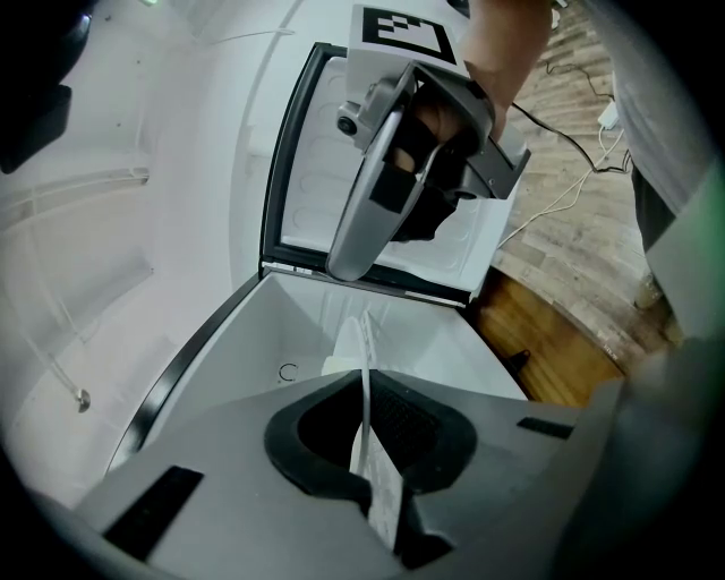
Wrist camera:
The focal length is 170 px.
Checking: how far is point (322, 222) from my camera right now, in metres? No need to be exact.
0.30
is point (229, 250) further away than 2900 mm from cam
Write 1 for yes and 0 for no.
0
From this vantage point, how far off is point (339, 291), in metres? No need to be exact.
0.35
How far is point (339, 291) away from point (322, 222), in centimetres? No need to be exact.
14
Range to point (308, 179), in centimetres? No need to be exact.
27
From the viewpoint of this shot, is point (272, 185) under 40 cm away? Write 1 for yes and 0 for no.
1
